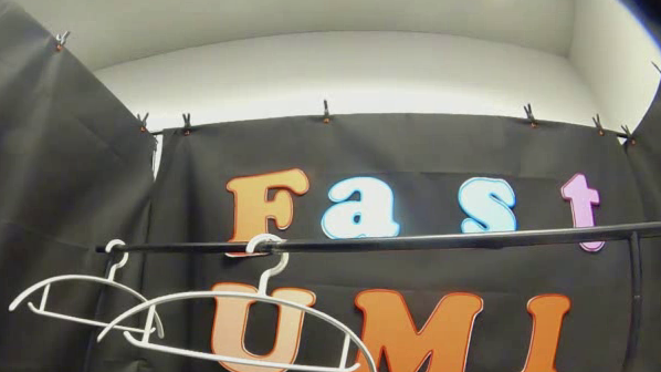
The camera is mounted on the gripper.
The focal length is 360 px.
The spot at pixel 390,88 and the spot at pixel 214,48: which one is nearer to the camera?
1. the spot at pixel 390,88
2. the spot at pixel 214,48
=> 1
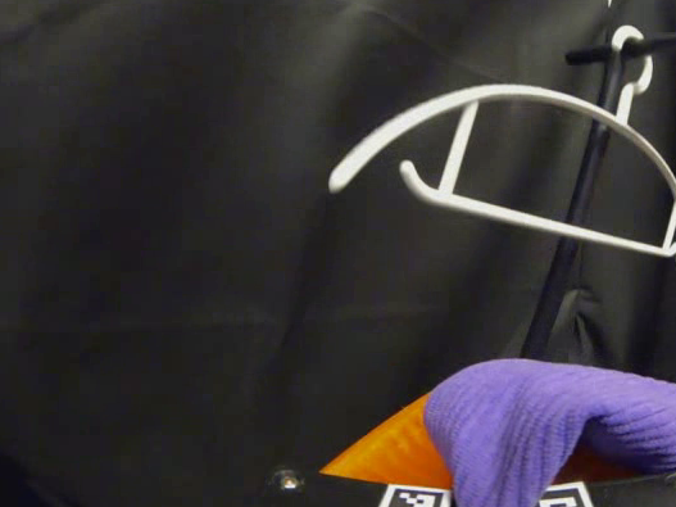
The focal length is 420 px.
The spot at pixel 173,54 and the spot at pixel 277,243: which one is nearer to the camera?
1. the spot at pixel 173,54
2. the spot at pixel 277,243
=> 1
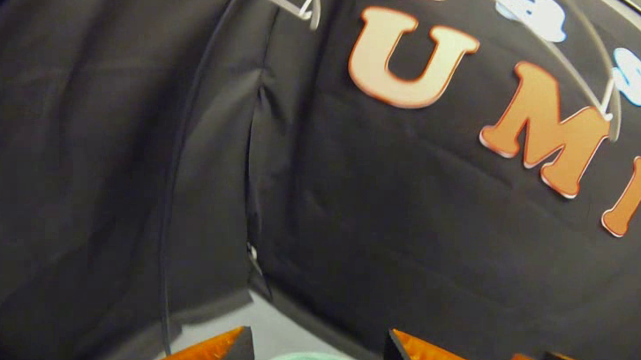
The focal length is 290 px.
The spot at pixel 370,274 and the spot at pixel 491,168: which one is nearer to the camera?
1. the spot at pixel 370,274
2. the spot at pixel 491,168
=> 2
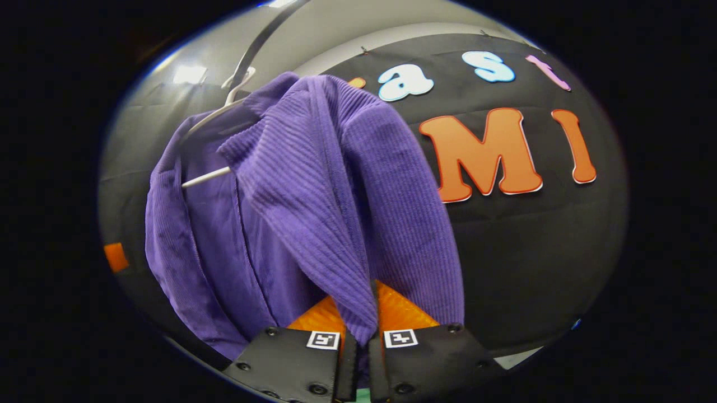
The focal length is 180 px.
The spot at pixel 485,294 and the spot at pixel 381,153: which one is nearer to the camera?
1. the spot at pixel 381,153
2. the spot at pixel 485,294
=> 1
